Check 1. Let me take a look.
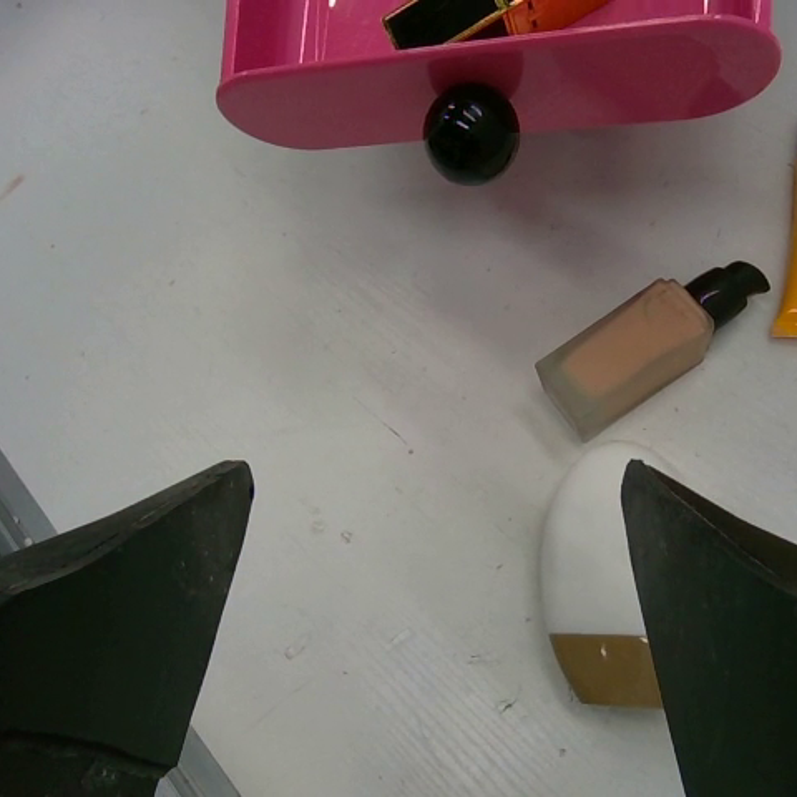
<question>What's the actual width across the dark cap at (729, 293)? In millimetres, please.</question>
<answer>20</answer>
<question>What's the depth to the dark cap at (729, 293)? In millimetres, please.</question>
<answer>265</answer>
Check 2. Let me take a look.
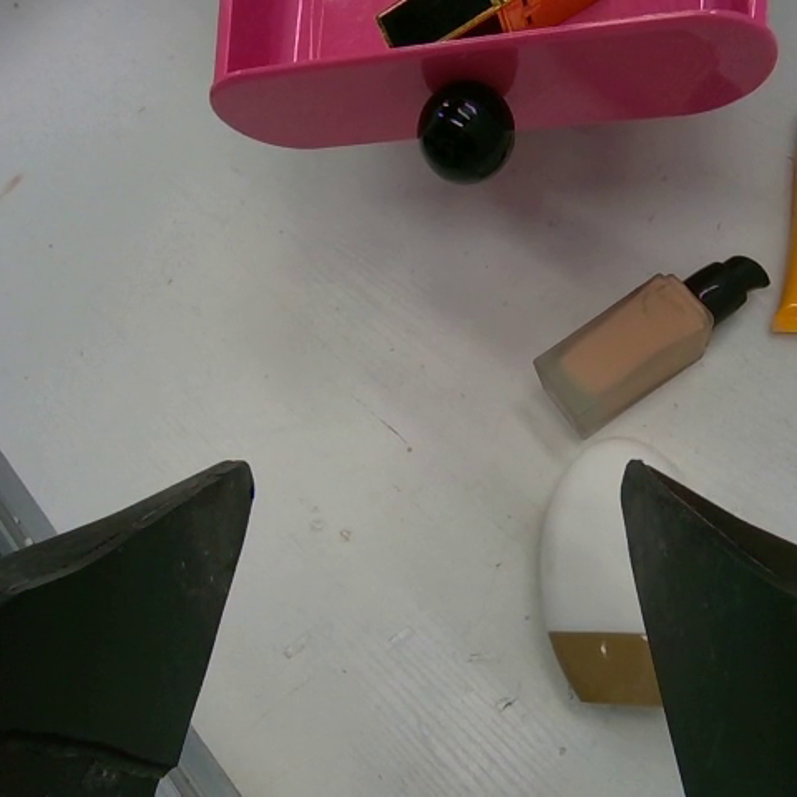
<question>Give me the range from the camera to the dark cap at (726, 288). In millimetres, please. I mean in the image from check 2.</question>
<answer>263</answer>
